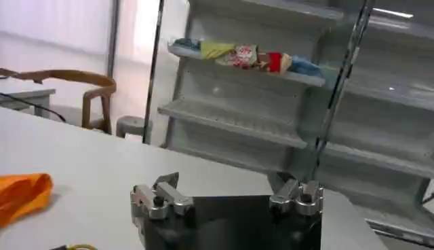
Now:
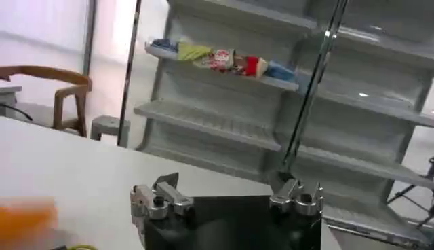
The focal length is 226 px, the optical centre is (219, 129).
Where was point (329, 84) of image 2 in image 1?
[359, 78]
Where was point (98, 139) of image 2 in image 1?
[123, 137]
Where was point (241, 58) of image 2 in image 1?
[264, 54]
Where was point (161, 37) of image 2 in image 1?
[182, 36]
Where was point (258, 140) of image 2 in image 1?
[282, 137]
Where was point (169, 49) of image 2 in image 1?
[190, 48]
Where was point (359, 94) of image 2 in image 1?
[391, 87]
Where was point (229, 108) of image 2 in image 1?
[251, 105]
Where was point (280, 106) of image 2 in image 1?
[304, 102]
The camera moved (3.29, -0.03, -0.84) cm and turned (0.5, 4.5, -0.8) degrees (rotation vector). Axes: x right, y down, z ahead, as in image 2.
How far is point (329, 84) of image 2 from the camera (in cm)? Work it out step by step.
In image 1: (359, 78)
Lens distortion: small
With the camera's turn undone = (359, 78) rotated by (-0.5, -4.5, 0.8) degrees = (336, 84)
Shift in x = 336 - 329 = 7 px, too small to triangulate
Depth by eye: about 127.0 cm
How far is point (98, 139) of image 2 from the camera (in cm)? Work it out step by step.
In image 1: (123, 137)
Lens distortion: small
With the camera's turn undone = (123, 137) rotated by (-0.5, -4.5, 0.8) degrees = (101, 138)
Shift in x = 101 - 98 = 3 px, too small to triangulate
Depth by eye: about 171.6 cm
